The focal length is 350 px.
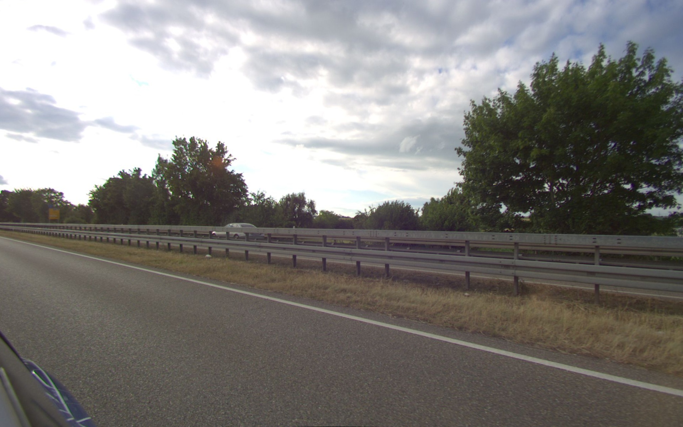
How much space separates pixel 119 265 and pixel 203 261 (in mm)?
2551

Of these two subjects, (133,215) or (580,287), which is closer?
(580,287)

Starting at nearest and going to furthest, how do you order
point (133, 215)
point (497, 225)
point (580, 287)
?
1. point (580, 287)
2. point (497, 225)
3. point (133, 215)

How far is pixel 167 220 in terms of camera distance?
4440 centimetres

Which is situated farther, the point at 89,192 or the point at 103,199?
the point at 89,192

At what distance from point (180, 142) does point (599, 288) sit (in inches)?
1619

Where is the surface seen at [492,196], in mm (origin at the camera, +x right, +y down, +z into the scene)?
(8109, -797, 18467)

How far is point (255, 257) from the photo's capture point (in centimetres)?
1410

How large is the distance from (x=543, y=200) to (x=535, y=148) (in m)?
4.30

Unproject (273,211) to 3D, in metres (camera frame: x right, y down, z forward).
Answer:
(-6.07, -0.04, 34.33)

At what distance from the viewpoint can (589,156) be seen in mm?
16615

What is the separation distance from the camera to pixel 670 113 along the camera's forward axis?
14498mm

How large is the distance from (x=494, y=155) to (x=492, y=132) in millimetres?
2359

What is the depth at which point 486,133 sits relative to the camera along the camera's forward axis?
55.2 ft

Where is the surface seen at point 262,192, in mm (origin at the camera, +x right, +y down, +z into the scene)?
(-7002, -1834, 33744)

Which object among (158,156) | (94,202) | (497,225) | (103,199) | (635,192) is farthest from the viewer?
(94,202)

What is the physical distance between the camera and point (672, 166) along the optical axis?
42.7 feet

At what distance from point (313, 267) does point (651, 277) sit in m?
8.04

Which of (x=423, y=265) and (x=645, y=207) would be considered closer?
(x=423, y=265)

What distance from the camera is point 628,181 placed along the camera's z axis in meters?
16.9

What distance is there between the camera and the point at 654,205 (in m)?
16.7

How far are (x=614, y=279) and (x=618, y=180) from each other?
1389cm

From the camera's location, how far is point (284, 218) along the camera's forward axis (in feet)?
115
